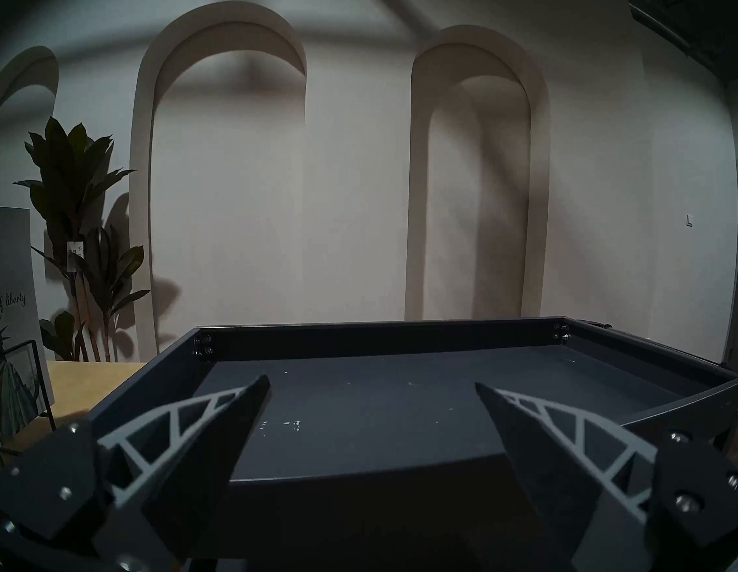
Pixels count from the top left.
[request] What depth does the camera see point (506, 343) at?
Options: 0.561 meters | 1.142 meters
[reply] 0.561 meters
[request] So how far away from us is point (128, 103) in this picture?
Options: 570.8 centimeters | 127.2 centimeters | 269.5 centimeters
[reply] 127.2 centimeters
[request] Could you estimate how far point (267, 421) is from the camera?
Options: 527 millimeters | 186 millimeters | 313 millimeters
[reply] 313 millimeters
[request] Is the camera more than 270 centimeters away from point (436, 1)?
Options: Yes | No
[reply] No
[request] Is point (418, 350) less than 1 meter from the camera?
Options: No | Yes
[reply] Yes
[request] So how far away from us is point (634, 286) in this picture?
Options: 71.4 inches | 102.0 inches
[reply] 71.4 inches
